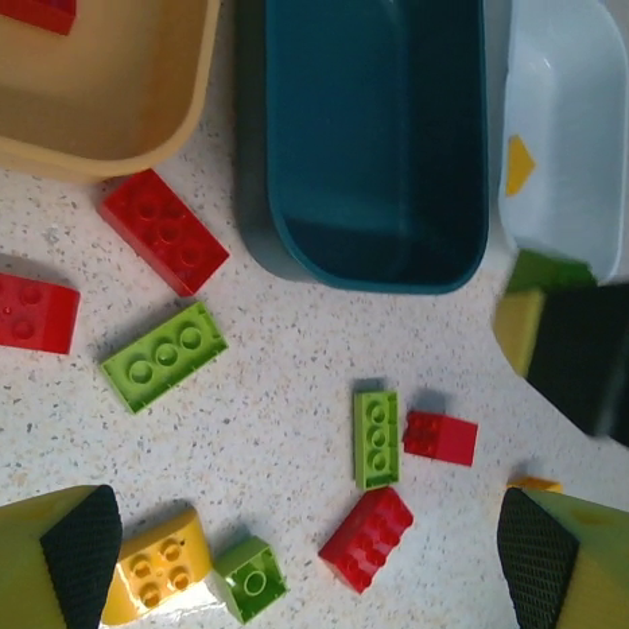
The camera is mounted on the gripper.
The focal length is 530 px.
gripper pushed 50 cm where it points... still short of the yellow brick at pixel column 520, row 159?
no
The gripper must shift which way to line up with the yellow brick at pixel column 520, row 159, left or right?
right
